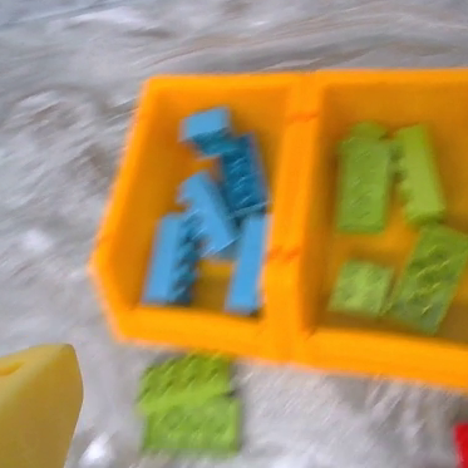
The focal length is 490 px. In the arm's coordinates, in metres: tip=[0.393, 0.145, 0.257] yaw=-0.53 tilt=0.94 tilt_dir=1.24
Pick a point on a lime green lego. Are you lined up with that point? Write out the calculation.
Lime green lego: pixel (365, 163)
Spot straight below the gripper: (380, 405)
Error right in the picture ≈ 0.010 m (measured in the arm's xy plane; from this camera angle, the point appears left of the landing spot)
Error up in the picture ≈ 0.147 m
Picture right, in the arm's axes = (cos(yaw), sin(yaw)) = (cos(-0.53), sin(-0.53)) = (0.863, -0.506)
Picture up, in the arm's axes = (-sin(yaw), cos(yaw)) = (0.506, 0.863)
Move = error right · picture right + error up · picture up = 0.010 · (0.863, -0.506) + 0.147 · (0.506, 0.863) = (0.083, 0.122) m
New position = tip + move = (0.393, 0.145) + (0.083, 0.122) = (0.476, 0.267) m
Distance to move = √(0.083² + 0.122²) = 0.148 m
Lined up (within 0.02 m)? 0.148 ≥ 0.02, so no
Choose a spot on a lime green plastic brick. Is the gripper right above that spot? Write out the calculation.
Lime green plastic brick: pixel (424, 290)
Spot straight below the gripper: (380, 405)
Error right in the picture ≈ 0.036 m
Error up in the picture ≈ 0.062 m
Picture right, in the arm's axes = (cos(yaw), sin(yaw)) = (cos(-0.53), sin(-0.53)) = (0.863, -0.506)
Picture up, in the arm's axes = (-sin(yaw), cos(yaw)) = (0.506, 0.863)
Move = error right · picture right + error up · picture up = 0.036 · (0.863, -0.506) + 0.062 · (0.506, 0.863) = (0.062, 0.035) m
New position = tip + move = (0.393, 0.145) + (0.062, 0.035) = (0.455, 0.180) m
Distance to move = √(0.062² + 0.035²) = 0.071 m
Lined up (within 0.02 m)? 0.071 ≥ 0.02, so no
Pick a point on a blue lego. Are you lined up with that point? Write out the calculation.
Blue lego: pixel (242, 301)
Spot straight below the gripper: (380, 405)
Error right in the picture ≈ -0.076 m
Error up in the picture ≈ 0.061 m
Picture right, in the arm's axes = (cos(yaw), sin(yaw)) = (cos(-0.53), sin(-0.53)) = (0.863, -0.506)
Picture up, in the arm's axes = (-sin(yaw), cos(yaw)) = (0.506, 0.863)
Move = error right · picture right + error up · picture up = -0.076 · (0.863, -0.506) + 0.061 · (0.506, 0.863) = (-0.035, 0.091) m
New position = tip + move = (0.393, 0.145) + (-0.035, 0.091) = (0.358, 0.236) m
Distance to move = √((-0.035)² + 0.091²) = 0.097 m
Lined up (within 0.02 m)? 0.097 ≥ 0.02, so no
